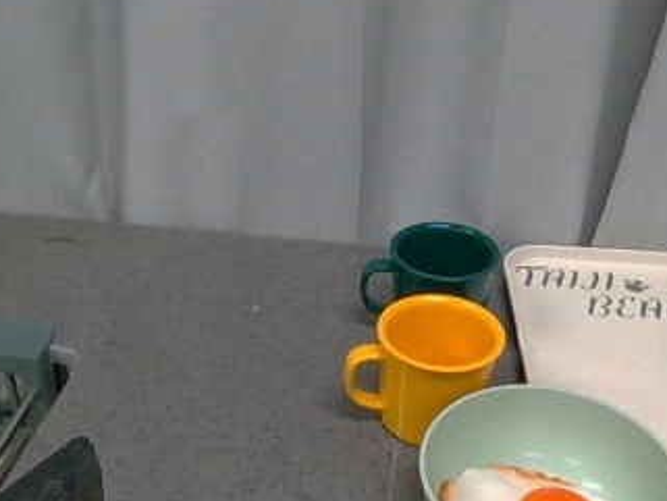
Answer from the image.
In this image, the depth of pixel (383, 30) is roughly 63.1 cm.
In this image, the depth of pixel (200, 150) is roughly 68.8 cm.
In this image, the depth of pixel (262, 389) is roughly 53.5 cm.
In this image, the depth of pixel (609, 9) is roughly 58.8 cm.
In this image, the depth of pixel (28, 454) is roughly 47.9 cm.
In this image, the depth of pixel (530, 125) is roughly 63.9 cm.
